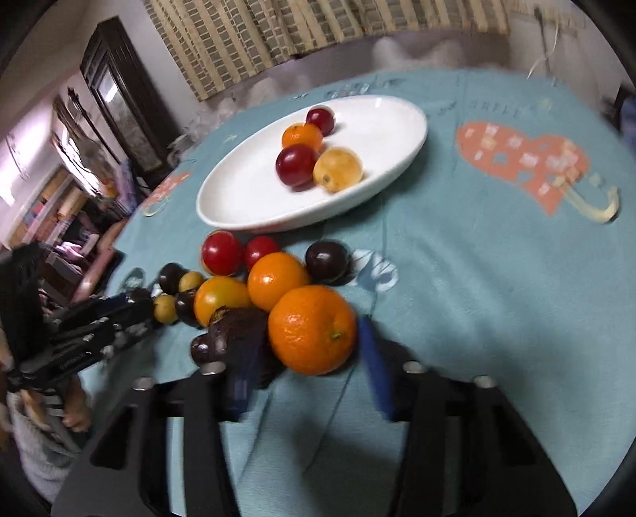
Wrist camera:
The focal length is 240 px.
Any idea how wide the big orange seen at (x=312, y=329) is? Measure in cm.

4.1

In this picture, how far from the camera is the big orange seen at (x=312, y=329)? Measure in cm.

10.0

